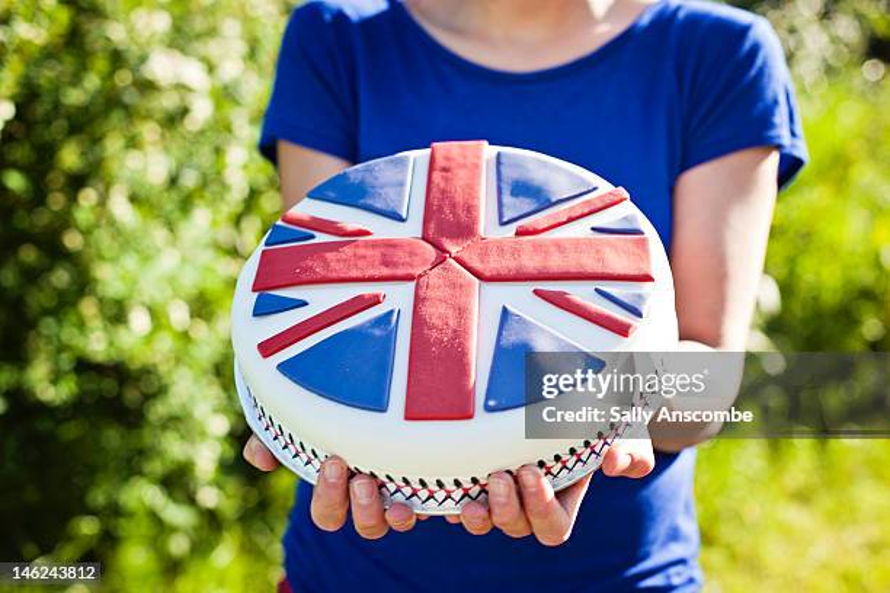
**Compute the depth of the surface at x=461, y=483 in camera coordinates. Roughly is fine. Don't use digits.**
thirty-two inches

**Estimate the distance between the camera and the round cake near x=442, y=316. Roughly is fine. Don't use digits.**
thirty-three inches

**distance camera the red fondant stripe near x=559, y=259
Roughly is fine. Don't use digits.**
thirty-three inches

**In this picture, how far from the camera is the surface at x=649, y=346? Roughly is fine. Don't use digits.**
thirty-two inches

**What is the direct line distance between the round cake near x=442, y=316 and the red fondant stripe near x=559, y=259? Roughly is fine. Don't use digits.**
three inches

**The surface at x=457, y=480 and the surface at x=540, y=131: which is further from the camera?**
the surface at x=540, y=131

